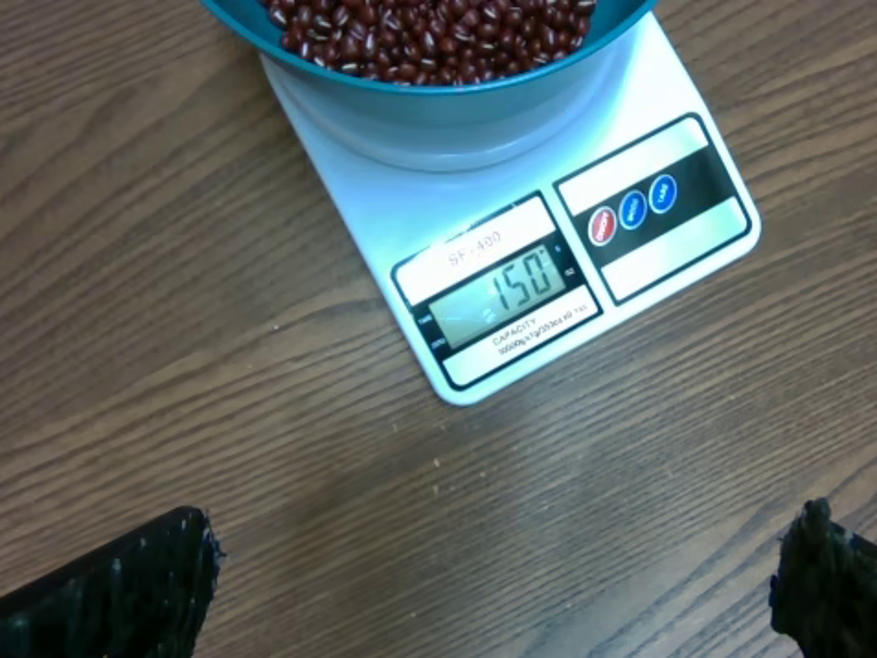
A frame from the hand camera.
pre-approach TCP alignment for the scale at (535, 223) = Right by 12 mm, then up by 7 mm
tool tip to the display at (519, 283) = 151 mm
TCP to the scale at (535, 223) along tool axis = 161 mm
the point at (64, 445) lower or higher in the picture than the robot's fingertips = Higher
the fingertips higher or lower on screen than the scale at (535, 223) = Lower
